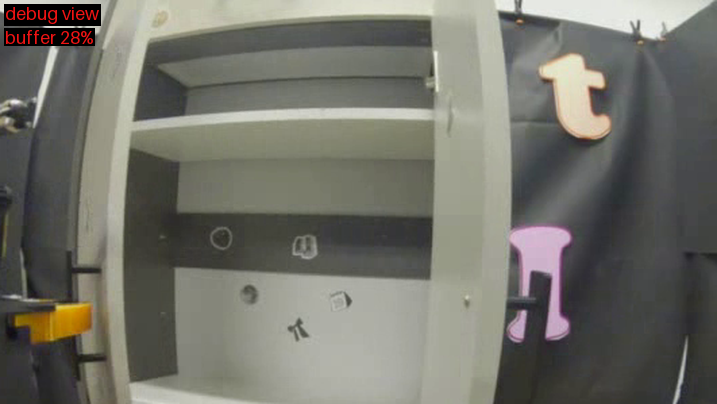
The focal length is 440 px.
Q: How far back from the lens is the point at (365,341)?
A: 793 millimetres
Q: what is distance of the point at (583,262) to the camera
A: 969 millimetres
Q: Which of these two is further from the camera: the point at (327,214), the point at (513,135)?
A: The point at (513,135)
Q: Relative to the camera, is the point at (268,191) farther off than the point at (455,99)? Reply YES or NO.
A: YES
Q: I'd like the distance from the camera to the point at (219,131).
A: 565 millimetres
